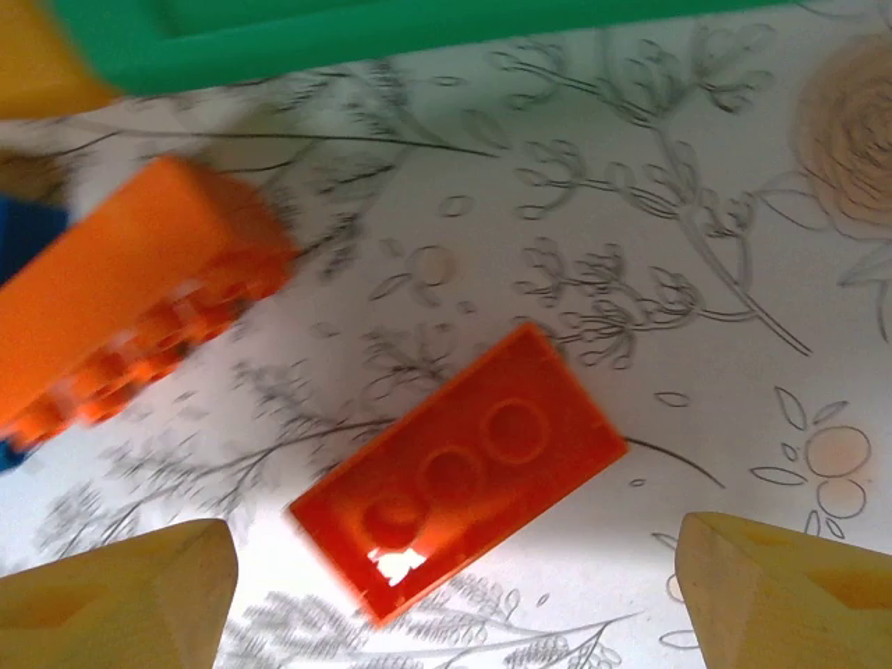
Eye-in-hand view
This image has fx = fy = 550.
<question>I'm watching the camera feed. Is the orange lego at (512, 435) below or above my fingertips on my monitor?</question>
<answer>The orange lego at (512, 435) appears above the fingertips in the photo.</answer>
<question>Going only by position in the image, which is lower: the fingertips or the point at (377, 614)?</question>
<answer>The point at (377, 614) is lower in the image.</answer>
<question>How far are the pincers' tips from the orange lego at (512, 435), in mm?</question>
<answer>The gap is 24 mm.</answer>
